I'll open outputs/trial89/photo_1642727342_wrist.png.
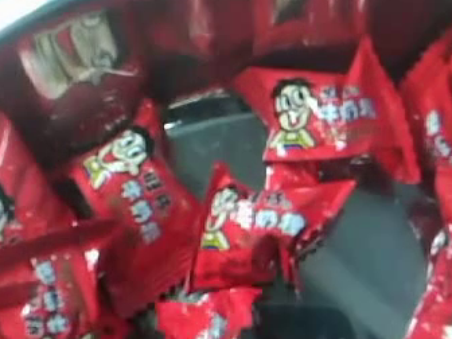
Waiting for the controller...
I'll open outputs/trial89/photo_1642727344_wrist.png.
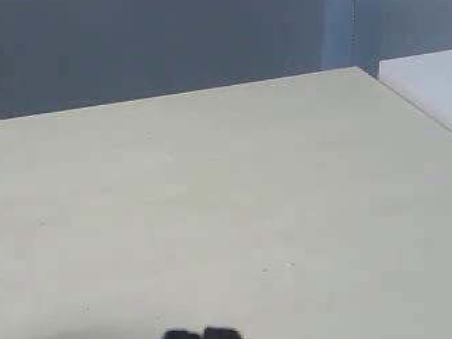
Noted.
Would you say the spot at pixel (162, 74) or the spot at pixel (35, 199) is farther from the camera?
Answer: the spot at pixel (162, 74)
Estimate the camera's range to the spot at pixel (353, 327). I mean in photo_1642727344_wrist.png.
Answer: 38.9 cm
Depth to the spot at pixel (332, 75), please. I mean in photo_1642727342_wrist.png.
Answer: 13.7 cm
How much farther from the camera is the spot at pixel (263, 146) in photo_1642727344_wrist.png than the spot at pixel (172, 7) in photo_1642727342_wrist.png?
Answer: 46.6 cm
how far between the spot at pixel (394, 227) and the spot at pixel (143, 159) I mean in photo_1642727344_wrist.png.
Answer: 22.6 cm
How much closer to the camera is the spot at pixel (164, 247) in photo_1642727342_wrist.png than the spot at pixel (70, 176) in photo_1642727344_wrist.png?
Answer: 42.2 cm
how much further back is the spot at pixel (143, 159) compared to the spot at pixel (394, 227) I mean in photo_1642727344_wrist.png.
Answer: 10.5 cm
